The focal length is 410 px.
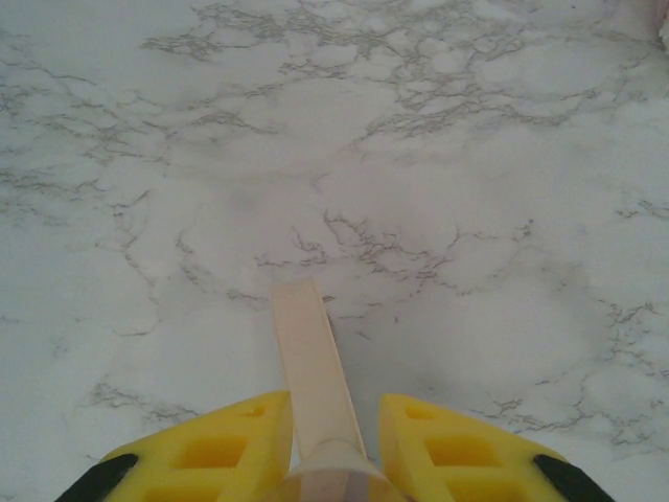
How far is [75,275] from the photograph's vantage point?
270mm

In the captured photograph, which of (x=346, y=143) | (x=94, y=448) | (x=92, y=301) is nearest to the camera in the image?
(x=94, y=448)

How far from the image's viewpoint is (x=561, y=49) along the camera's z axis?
34.4 cm

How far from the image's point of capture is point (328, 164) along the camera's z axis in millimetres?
302

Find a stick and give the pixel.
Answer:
[310, 356]

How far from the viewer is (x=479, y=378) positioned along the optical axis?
0.833 feet

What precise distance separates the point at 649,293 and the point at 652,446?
0.096 meters

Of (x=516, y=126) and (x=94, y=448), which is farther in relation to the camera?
(x=516, y=126)

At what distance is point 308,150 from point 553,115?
195mm

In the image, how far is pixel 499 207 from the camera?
11.54 inches

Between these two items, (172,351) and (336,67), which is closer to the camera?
(172,351)

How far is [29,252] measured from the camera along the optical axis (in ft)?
0.902

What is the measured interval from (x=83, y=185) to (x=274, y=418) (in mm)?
284

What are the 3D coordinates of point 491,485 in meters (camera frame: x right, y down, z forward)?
(0.022, 0.033, 0.058)

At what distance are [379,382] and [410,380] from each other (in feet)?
0.062

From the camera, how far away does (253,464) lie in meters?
0.065

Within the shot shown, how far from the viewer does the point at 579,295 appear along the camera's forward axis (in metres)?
0.273

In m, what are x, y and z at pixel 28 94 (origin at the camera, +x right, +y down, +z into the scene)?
(-0.238, -0.125, 0.318)
